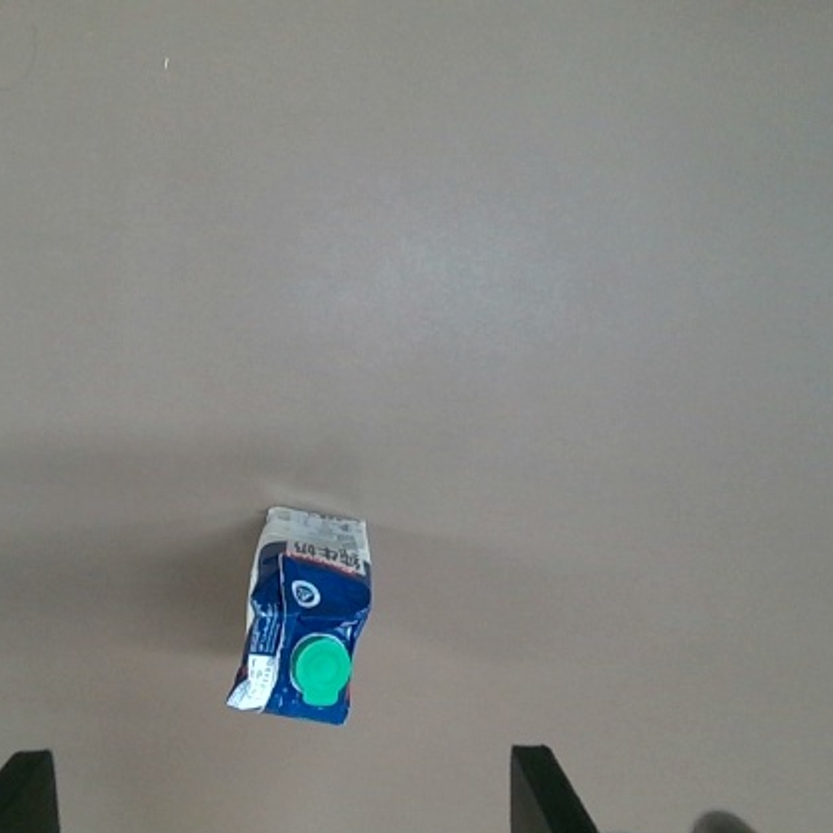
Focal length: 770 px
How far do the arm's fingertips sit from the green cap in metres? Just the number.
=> 0.248
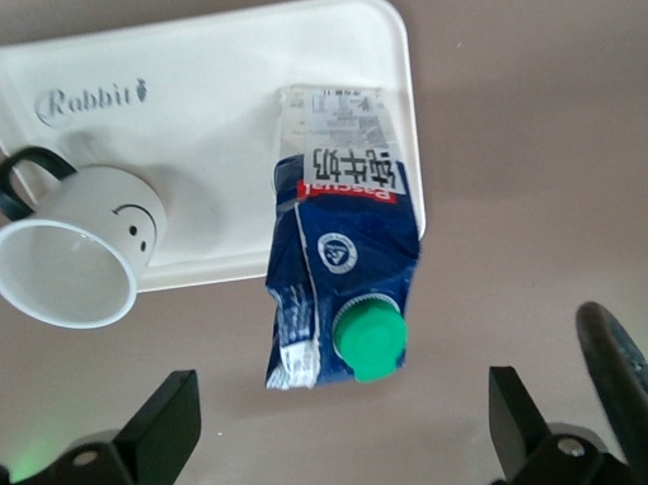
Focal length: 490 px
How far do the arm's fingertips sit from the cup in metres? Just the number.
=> 0.302
